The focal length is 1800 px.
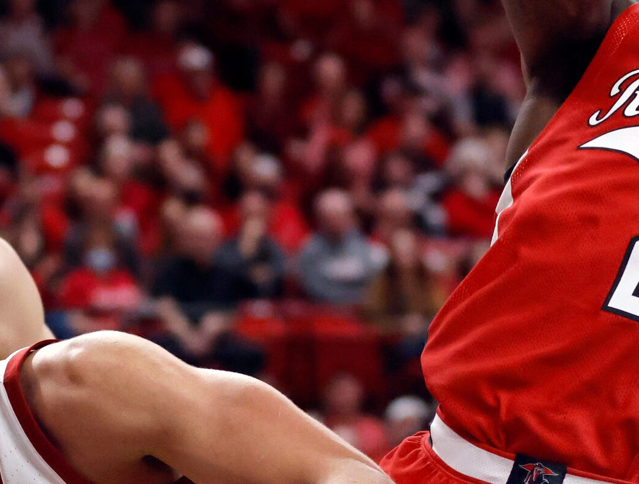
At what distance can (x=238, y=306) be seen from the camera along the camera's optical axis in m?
9.36

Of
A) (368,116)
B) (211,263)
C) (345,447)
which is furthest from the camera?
(368,116)

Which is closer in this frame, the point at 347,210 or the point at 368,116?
the point at 347,210

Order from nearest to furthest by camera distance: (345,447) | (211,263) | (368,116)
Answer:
(345,447)
(211,263)
(368,116)

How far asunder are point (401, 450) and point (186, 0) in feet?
35.9

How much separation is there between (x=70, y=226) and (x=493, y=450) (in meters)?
7.08

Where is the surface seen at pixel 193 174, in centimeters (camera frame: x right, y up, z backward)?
(-70, 38, -1010)

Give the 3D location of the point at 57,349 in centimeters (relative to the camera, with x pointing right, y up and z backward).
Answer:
(-39, -16, -271)

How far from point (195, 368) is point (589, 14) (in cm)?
80

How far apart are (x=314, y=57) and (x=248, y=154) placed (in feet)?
7.79

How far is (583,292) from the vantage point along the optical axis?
2529 millimetres

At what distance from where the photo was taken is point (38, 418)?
107 inches

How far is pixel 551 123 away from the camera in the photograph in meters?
2.74

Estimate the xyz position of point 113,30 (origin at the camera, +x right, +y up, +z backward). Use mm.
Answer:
(-1437, 1479, -12675)

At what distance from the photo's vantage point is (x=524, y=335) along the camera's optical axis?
8.40 feet

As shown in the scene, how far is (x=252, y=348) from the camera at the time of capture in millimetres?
8807

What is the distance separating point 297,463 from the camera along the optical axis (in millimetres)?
2445

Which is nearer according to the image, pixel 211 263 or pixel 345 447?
pixel 345 447

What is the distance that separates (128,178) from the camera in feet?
33.6

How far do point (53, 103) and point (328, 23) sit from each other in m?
2.85

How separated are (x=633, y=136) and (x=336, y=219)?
7.31 m

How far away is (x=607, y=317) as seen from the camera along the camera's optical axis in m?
2.50

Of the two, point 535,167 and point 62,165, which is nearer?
point 535,167
